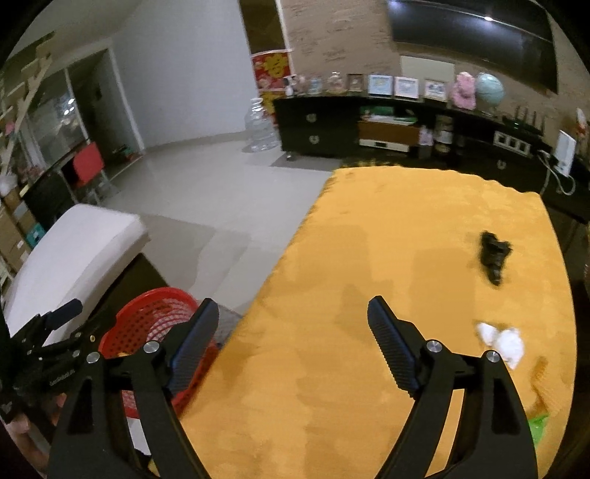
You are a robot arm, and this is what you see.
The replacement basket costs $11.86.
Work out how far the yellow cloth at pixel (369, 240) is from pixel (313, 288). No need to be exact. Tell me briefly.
Roughly 0.11 metres in a straight line.
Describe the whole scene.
Black gripper jaws are in the foreground, over a yellow-covered surface with a few small black, white, yellow and green items on its right side. A red plastic basket sits to the left, near a white cushioned seat. Behind them are a pale tiled floor, a long black cabinet holding frames and a globe, and a wall-mounted TV.
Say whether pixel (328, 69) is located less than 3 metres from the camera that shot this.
Yes
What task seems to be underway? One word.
Tidying
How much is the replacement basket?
$11.86
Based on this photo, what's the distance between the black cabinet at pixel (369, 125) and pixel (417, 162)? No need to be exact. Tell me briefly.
About 0.34 metres.
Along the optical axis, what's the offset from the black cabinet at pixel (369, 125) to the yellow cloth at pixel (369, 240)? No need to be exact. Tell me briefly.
-0.80 metres.
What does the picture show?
A gripper reaches over a surface covered in yellow cloth with a few small items on it, beside a red basket in a living room.
